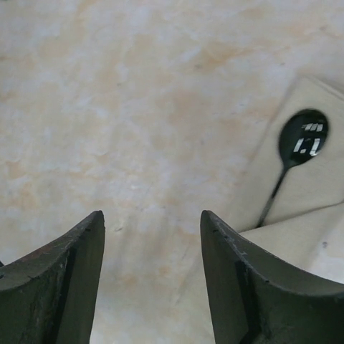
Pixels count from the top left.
Question: Looking at the image, how far left or right of the fingertips is the black spoon @ <303, 139>? Report lengths in m. Answer in JSON. Positive means right.
Answer: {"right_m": 0.133}

Question: What is the projected distance from the fingertips to the black spoon @ <303, 139> along the approach direction? Report lengths in m. Answer in JSON.
Answer: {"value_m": 0.123}

Question: Depth of the napkin @ <326, 168> from the viewer? Report lengths in m. Answer in JSON.
Answer: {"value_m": 0.286}

Question: Compute the lateral displacement of the napkin @ <326, 168> from the center of the fingertips. Report lengths in m. Answer in JSON. Positive means right.
Answer: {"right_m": 0.158}

